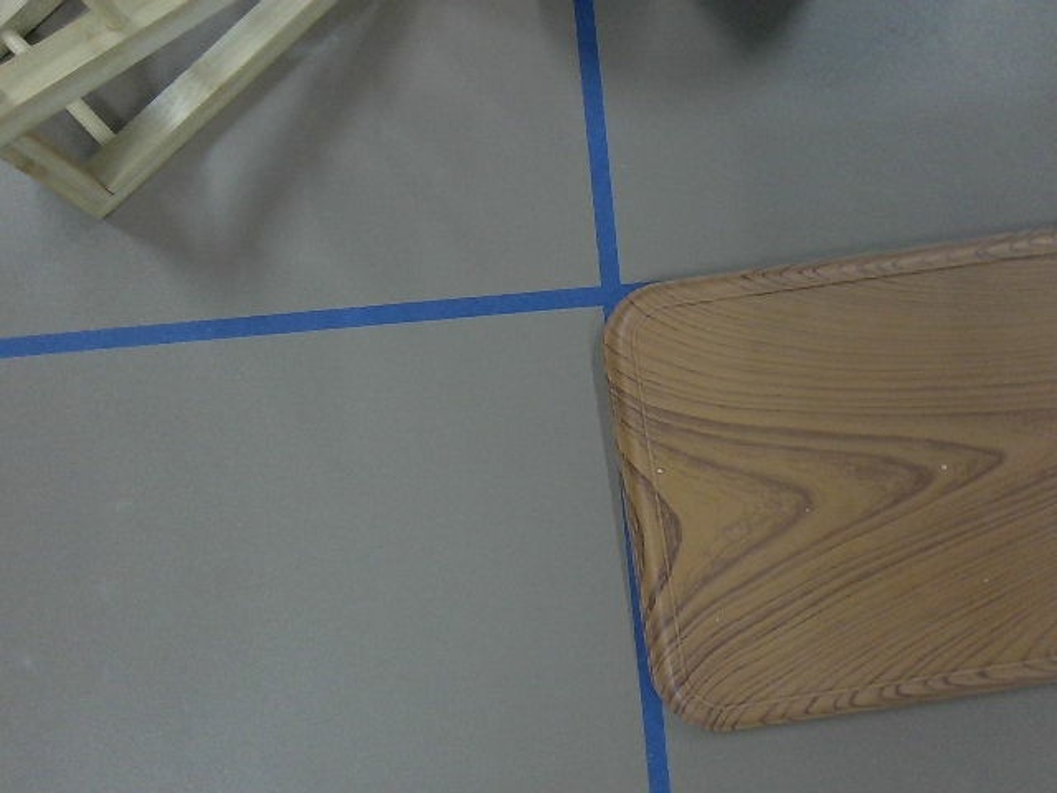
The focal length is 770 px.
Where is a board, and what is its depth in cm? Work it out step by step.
Position in the image: (843, 498)
Edge pixels: (825, 265), (885, 707)
Apparent span = sqrt((885 - 825)**2 + (707 - 265)**2) = 446 px
Physical span ~ 21.1 cm
Distance from the camera = focal length * physical span / apparent span = 770 * 21.1 / 446 = 36.4 cm
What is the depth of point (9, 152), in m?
0.311
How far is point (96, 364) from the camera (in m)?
0.384
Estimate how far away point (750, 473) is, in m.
0.368
